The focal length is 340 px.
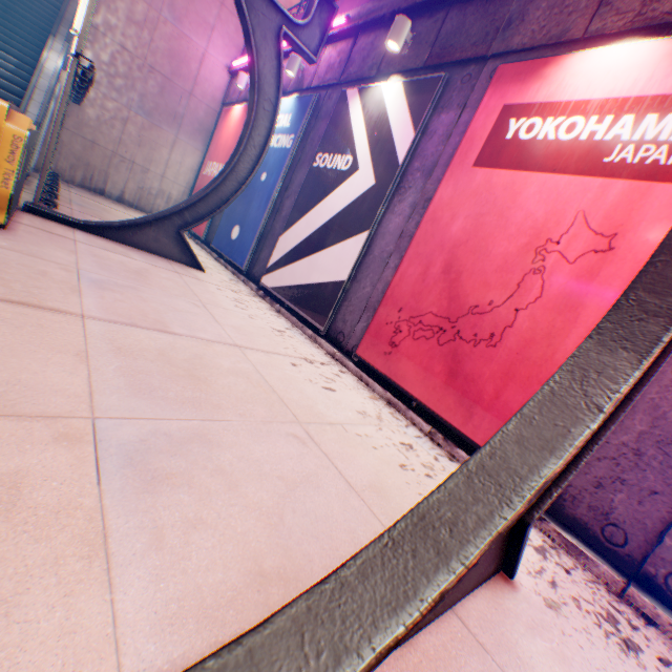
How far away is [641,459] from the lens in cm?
284

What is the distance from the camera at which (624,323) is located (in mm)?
1778

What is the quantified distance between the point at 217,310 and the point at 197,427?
10.2 feet

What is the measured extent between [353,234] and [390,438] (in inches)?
142

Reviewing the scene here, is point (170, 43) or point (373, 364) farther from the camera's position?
point (170, 43)

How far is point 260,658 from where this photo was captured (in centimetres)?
101

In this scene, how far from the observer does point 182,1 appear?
425 inches

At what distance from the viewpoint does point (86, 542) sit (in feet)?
4.27

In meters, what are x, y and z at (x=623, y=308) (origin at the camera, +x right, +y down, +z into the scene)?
(1.56, -0.15, 1.83)

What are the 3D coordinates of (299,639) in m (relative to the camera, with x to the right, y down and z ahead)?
(-0.11, 0.96, 1.06)

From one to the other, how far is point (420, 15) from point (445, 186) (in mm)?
3694

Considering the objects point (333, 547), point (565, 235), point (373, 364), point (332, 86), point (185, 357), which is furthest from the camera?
point (332, 86)

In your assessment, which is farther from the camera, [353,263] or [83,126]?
[83,126]

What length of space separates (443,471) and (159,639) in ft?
9.18

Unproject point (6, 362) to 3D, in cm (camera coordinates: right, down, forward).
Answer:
(-197, 16, 201)

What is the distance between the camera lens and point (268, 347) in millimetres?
4516

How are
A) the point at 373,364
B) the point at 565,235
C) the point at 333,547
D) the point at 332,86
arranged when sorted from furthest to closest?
the point at 332,86 → the point at 373,364 → the point at 565,235 → the point at 333,547

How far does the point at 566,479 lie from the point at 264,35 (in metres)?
8.05

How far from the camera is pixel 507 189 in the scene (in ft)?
13.0

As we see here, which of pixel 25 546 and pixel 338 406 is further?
pixel 338 406

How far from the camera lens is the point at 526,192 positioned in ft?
12.5

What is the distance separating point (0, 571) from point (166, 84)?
1470 cm

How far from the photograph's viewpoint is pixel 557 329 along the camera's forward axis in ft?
10.9
